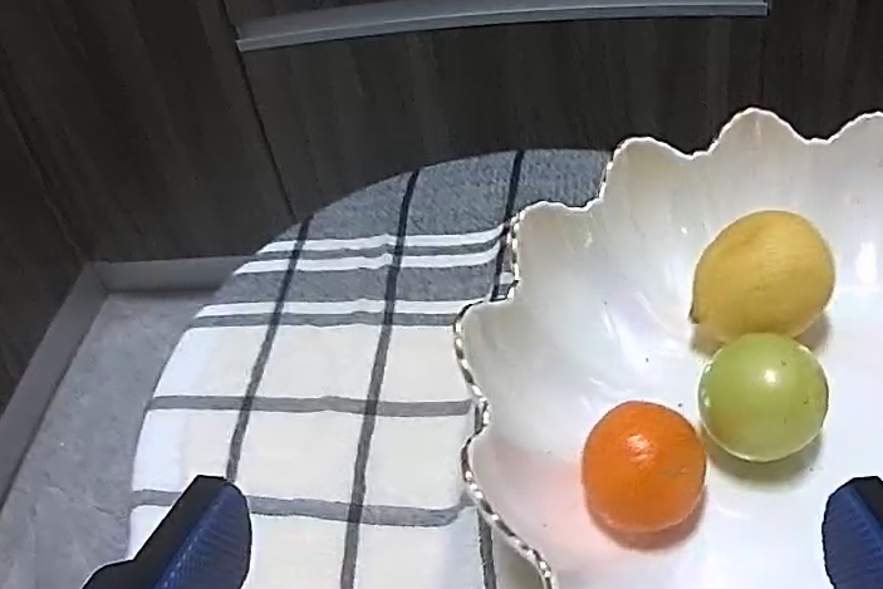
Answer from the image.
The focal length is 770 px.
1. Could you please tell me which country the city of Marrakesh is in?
Morocco
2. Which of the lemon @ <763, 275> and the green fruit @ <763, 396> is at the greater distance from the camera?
lemon
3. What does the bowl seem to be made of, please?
Glazed ceramic or porcelain
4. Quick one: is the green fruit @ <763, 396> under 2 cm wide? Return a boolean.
false
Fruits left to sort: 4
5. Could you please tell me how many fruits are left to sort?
4 fruits
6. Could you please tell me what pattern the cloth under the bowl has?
The cloth has a checked pattern of dark lines on a pale background, with a grey striped band.
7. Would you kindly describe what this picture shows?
A white bowl with a wavy rim holds a yellow, a green and an orange fruit on a cloth-covered round table, with dark cabinets behind and two blue and black gripper fingers at the bottom.
